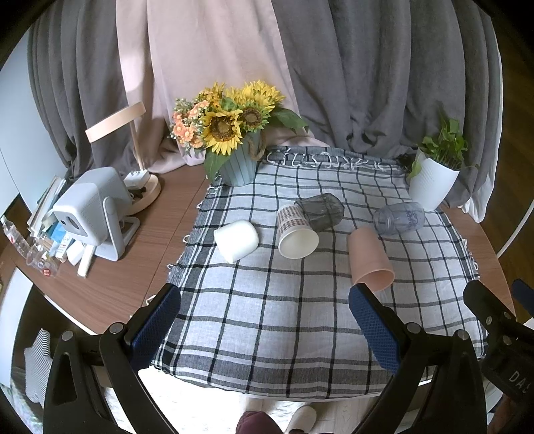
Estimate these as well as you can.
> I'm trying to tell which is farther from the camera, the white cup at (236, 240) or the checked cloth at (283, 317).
the white cup
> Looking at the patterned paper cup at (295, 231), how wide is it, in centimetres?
6.5 cm
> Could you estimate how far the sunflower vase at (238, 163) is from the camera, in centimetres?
50.1 cm
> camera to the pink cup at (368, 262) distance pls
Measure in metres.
0.296 m
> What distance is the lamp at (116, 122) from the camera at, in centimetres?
33.9 cm
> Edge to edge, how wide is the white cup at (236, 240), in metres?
0.077 m
